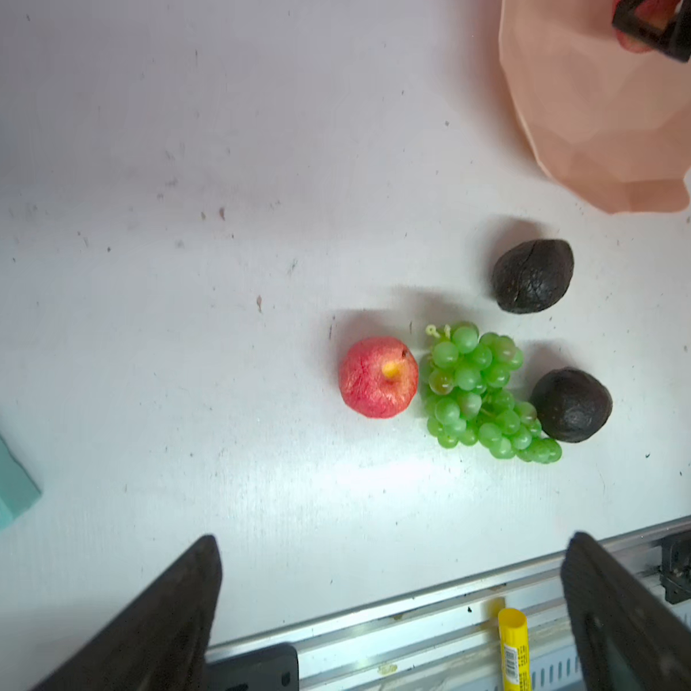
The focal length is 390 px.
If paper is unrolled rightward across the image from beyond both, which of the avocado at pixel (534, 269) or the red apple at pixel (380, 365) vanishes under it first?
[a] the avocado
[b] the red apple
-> b
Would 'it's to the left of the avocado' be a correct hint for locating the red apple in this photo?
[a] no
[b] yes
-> b
